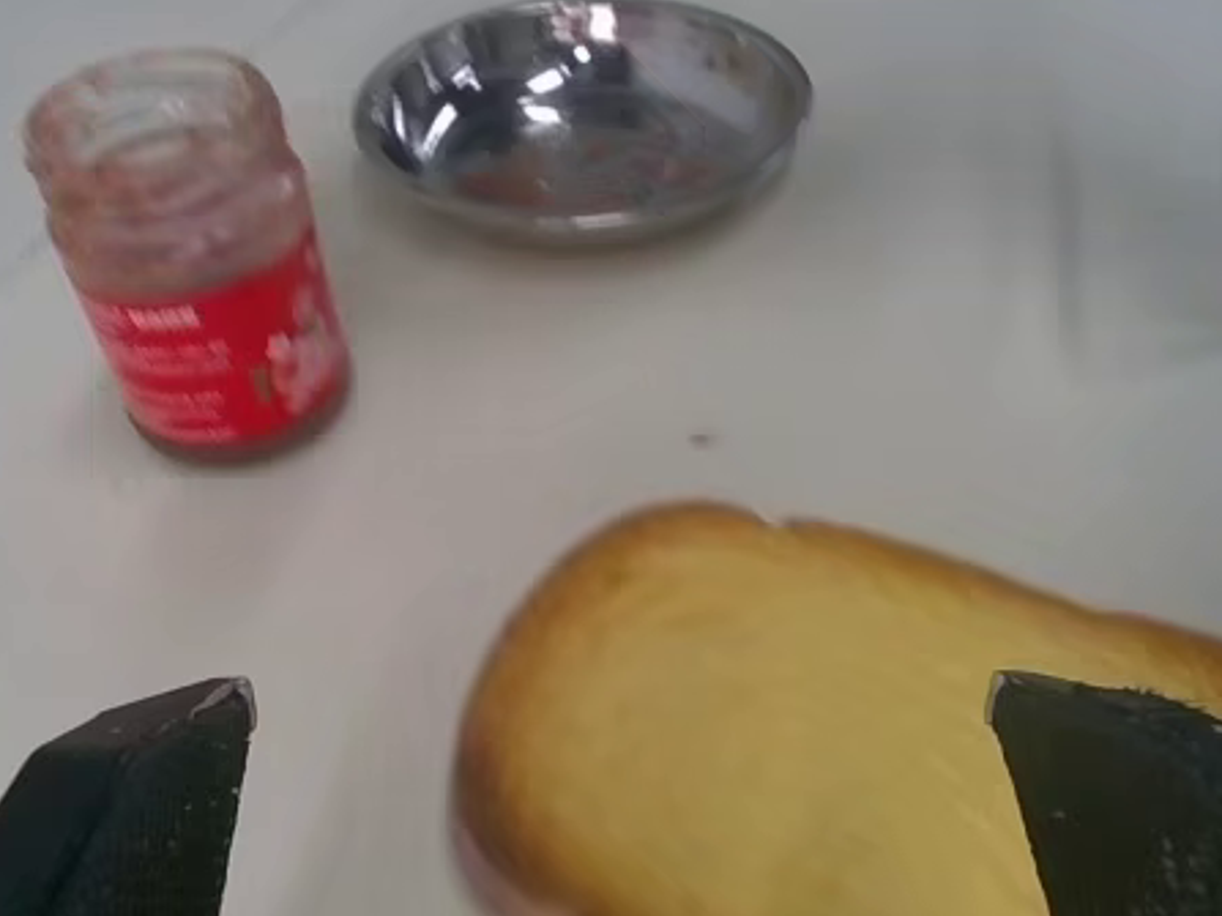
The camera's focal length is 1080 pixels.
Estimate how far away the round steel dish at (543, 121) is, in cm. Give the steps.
Real span ~ 13.6 cm
Edges: (354, 121), (802, 121)
Apparent span = 802 - 354 = 448 px
Distance from the camera = focal length * real span / apparent span = 1080 * 13.6 / 448 = 32.8 cm
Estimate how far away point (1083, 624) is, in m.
0.196
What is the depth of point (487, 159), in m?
0.349
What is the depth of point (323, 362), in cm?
25.7
